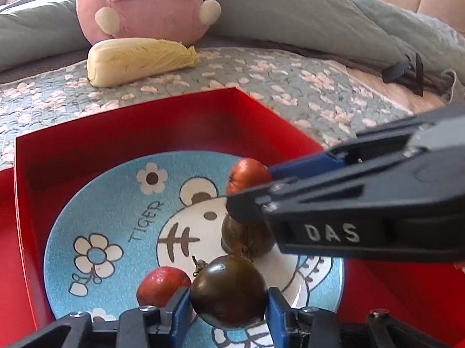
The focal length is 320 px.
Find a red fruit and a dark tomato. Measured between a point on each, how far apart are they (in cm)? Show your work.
Red fruit: at (162, 290), depth ≈ 17.8 cm
Dark tomato: at (229, 297), depth ≈ 13.4 cm
Offset across the image ≈ 4.0 cm
Depth offset = 17.8 − 13.4 = 4.4 cm
Distance = √(offset across the image² + depth offset²) = √(4.0² + 4.4²) = 5.9 cm
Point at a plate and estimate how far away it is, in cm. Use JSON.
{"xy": [94, 218], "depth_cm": 23.1}
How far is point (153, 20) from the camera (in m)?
0.553
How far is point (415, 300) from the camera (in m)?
0.213
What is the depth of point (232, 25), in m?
0.723
